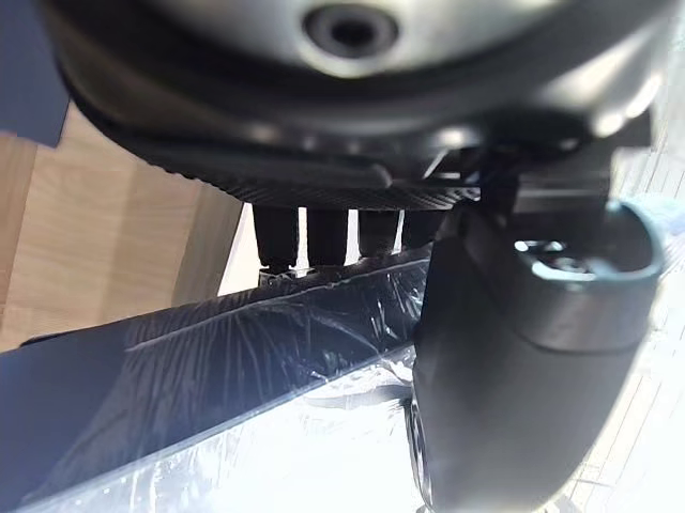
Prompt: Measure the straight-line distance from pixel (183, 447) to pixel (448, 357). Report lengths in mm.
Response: 56

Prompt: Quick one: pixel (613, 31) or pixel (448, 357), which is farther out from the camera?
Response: pixel (448, 357)

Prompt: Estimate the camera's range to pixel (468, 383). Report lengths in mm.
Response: 57

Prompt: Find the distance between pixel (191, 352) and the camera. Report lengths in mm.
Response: 77

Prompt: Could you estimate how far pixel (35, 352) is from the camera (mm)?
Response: 74

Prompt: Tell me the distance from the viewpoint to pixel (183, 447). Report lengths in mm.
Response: 64

